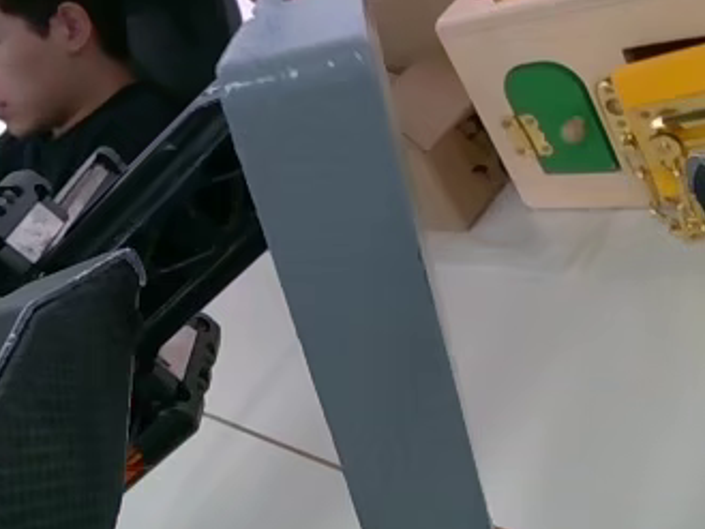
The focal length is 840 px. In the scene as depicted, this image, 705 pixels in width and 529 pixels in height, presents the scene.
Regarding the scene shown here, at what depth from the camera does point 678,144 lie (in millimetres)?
362

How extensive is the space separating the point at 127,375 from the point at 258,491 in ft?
0.96

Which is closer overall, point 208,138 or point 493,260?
point 208,138

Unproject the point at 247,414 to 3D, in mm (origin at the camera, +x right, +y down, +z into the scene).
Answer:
(-51, 73, 420)

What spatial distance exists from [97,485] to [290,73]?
0.153 ft

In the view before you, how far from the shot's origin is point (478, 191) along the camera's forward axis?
48.0cm

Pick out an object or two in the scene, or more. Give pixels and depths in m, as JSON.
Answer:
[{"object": "person", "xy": [31, 56], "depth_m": 0.856}]

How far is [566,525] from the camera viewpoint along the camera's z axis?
302 mm

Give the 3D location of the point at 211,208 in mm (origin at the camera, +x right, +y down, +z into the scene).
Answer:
(-24, -10, 145)

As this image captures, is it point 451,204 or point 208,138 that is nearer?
point 208,138

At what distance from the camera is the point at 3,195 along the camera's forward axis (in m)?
0.16

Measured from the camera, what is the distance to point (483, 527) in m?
0.12

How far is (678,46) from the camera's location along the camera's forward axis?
0.35 m

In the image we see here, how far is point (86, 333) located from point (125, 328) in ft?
0.03

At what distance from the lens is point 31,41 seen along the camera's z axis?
851 millimetres

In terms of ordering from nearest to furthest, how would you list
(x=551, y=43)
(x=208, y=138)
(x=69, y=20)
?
(x=208, y=138)
(x=551, y=43)
(x=69, y=20)

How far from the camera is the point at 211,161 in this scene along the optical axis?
142 mm

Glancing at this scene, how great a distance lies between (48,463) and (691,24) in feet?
1.08
